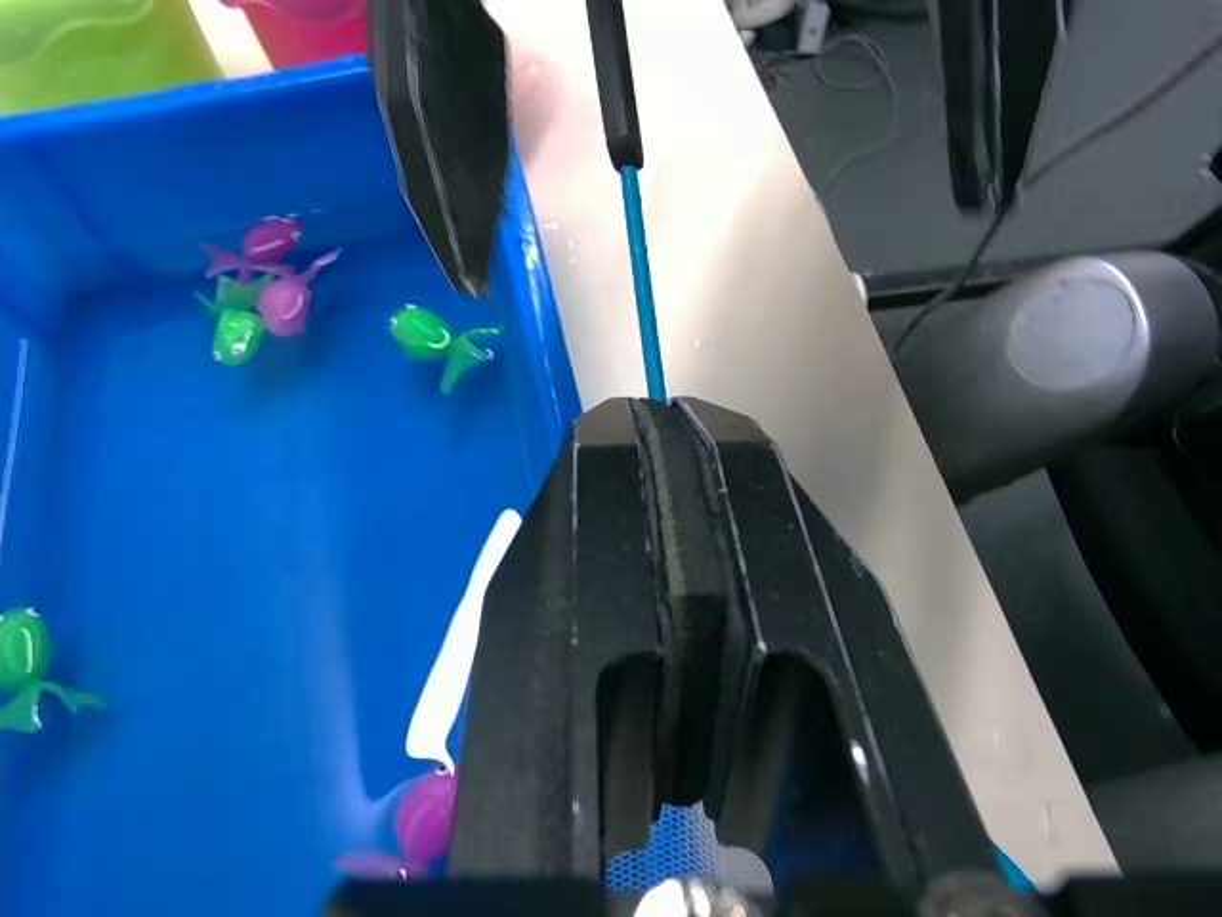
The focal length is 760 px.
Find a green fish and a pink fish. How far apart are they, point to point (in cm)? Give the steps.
Green fish: pixel (422, 333), depth ~ 25.8 cm
Pink fish: pixel (287, 300), depth ~ 26.8 cm
Offset in the image plane ~ 5.3 cm
Depth offset = 26.8 - 25.8 = 1.0 cm
Distance = sqrt(offset in the image plane**2 + depth offset**2) = sqrt(5.3**2 + 1.0**2) = 5.4 cm
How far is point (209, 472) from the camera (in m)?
0.26
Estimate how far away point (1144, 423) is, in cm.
37.7
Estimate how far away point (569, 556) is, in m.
0.06
